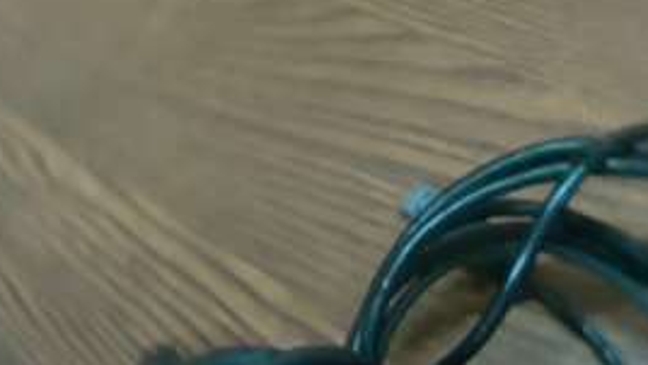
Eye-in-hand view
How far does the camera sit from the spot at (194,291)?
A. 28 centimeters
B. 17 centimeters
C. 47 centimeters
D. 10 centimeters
A. 28 centimeters
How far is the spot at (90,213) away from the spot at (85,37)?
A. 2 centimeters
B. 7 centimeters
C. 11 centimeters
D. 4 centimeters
C. 11 centimeters
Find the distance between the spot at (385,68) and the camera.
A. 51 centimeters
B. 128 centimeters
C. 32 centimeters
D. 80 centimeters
C. 32 centimeters
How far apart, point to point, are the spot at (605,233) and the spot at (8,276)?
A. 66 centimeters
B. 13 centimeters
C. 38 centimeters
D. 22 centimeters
D. 22 centimeters
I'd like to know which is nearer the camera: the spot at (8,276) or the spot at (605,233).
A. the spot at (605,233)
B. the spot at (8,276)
A. the spot at (605,233)
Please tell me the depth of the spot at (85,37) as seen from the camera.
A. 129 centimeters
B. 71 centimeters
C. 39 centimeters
C. 39 centimeters
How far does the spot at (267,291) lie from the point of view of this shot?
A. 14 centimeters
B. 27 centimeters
B. 27 centimeters
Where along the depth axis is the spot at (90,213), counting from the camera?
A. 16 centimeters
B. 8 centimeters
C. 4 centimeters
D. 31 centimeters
D. 31 centimeters
